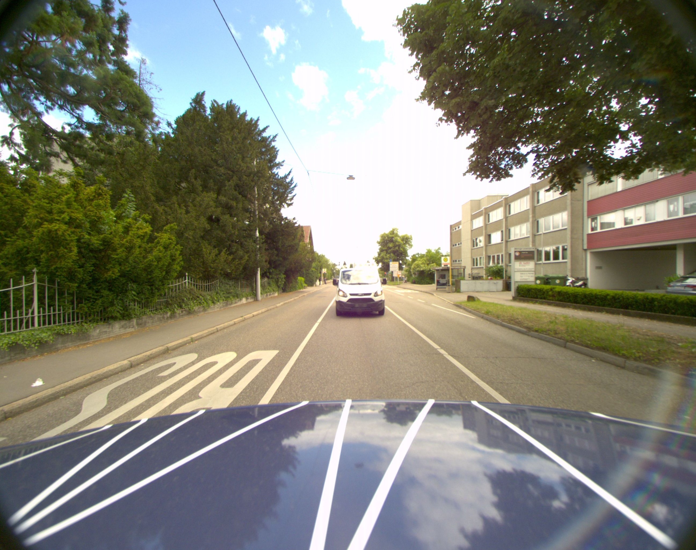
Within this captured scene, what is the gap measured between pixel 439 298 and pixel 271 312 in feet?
44.4

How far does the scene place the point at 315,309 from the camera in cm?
1307

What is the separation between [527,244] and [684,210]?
12929 millimetres

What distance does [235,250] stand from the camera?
12540 mm

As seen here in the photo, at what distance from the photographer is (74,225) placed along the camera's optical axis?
17.0 ft

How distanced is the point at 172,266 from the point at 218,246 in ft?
12.2

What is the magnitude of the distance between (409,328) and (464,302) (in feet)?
32.5

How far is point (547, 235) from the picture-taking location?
26120 mm

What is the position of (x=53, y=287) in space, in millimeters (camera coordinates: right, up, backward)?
(-6188, -202, -5106)

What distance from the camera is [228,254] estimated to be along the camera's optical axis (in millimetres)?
12991

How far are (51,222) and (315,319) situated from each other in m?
7.46

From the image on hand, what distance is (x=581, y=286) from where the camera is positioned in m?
21.8

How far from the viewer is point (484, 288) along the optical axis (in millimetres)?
22235

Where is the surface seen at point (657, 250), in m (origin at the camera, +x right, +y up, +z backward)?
(25.34, 2.25, -20.10)

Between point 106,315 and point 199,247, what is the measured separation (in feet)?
17.0

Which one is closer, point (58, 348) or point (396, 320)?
point (58, 348)

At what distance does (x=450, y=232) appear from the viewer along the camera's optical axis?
50.6 meters

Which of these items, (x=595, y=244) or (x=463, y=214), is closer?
(x=595, y=244)

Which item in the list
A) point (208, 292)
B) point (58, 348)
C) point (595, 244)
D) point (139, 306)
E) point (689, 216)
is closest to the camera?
point (58, 348)

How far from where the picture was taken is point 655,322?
25.9 feet

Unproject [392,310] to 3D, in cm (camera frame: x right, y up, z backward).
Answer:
(225, -169, -1273)

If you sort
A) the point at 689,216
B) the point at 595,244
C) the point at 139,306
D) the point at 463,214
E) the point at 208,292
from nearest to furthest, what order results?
1. the point at 139,306
2. the point at 208,292
3. the point at 689,216
4. the point at 595,244
5. the point at 463,214

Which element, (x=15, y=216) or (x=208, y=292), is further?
(x=208, y=292)
